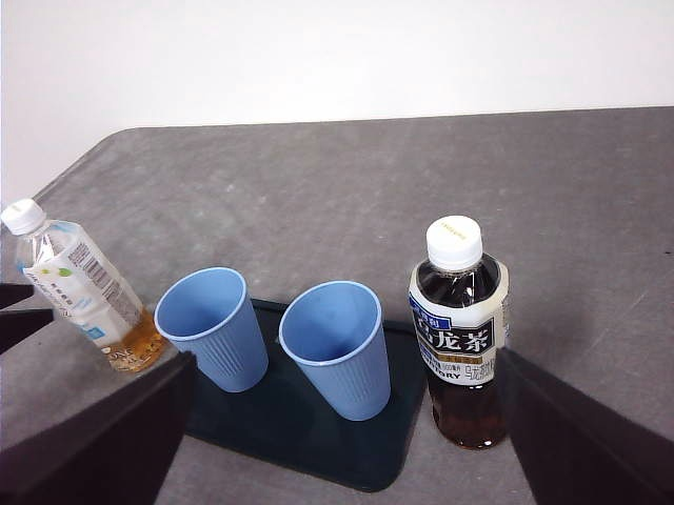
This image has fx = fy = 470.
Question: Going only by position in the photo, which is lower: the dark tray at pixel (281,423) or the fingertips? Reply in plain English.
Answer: The dark tray at pixel (281,423) is lower in the photo.

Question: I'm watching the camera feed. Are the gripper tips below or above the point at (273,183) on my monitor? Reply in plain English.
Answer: In the photo, the gripper tips are below the point at (273,183).

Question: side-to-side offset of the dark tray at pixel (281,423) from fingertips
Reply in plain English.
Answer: I'd say 5.8 cm to the left.

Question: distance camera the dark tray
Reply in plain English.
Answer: I'd say 42.9 cm.

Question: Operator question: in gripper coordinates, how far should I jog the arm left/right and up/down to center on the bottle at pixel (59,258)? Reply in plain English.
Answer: It's 24.3 cm to the left and 8.1 cm down in the gripper's frame.

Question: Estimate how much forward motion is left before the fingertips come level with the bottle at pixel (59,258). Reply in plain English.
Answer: Approx. 27.2 cm.

